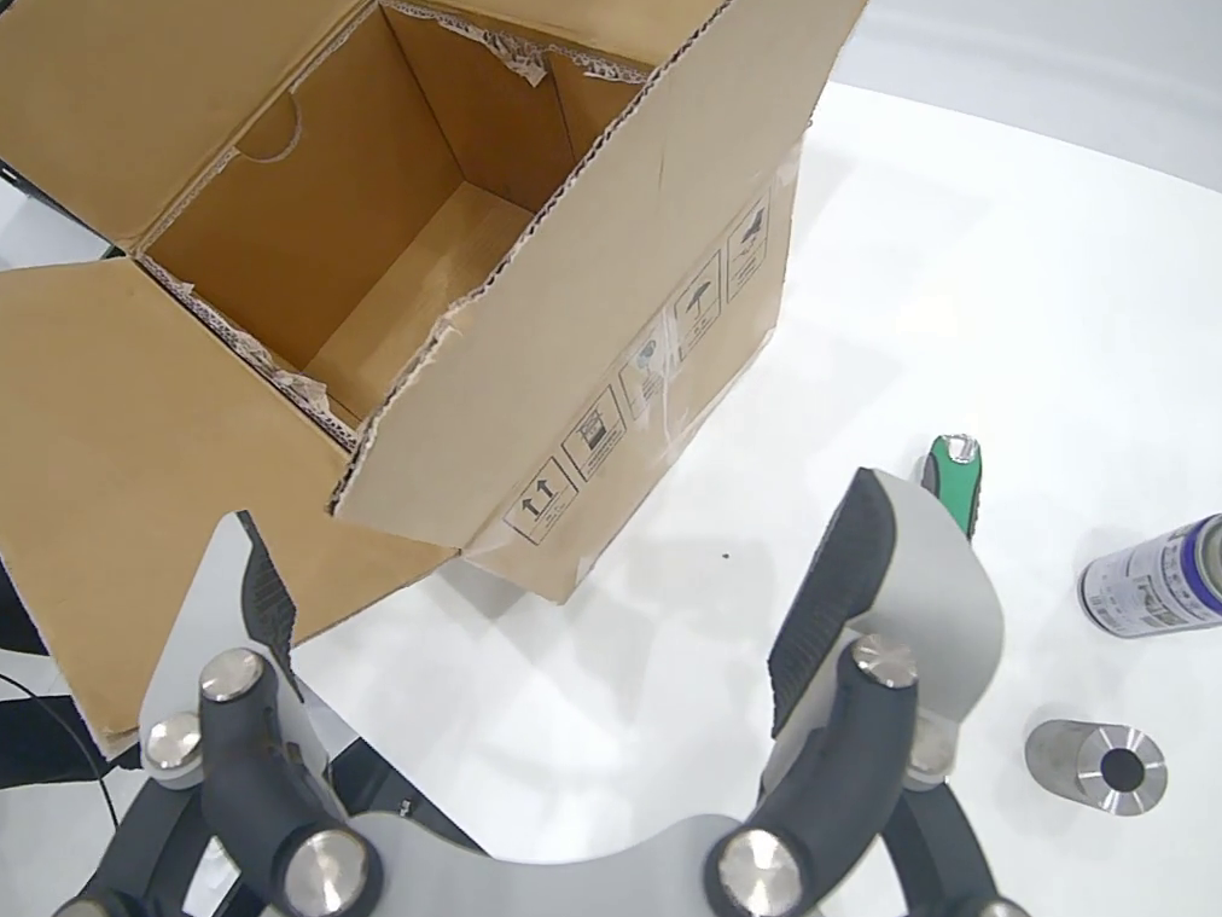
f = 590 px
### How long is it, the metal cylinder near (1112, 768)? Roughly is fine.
6 centimetres.

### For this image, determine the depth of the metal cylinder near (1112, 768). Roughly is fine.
24 centimetres.

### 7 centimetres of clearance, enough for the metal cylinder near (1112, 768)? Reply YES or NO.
YES.

